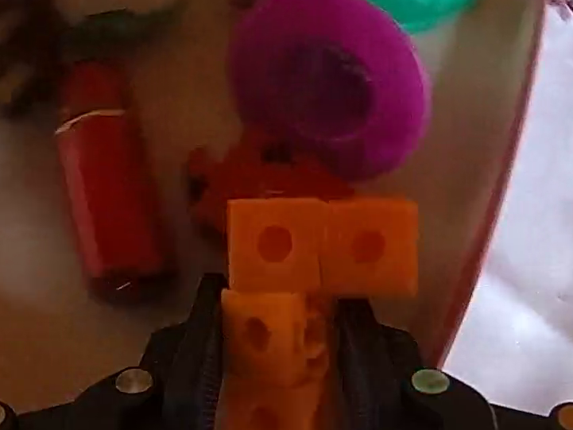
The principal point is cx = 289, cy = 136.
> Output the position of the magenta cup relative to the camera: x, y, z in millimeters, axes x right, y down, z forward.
(11, -23, 127)
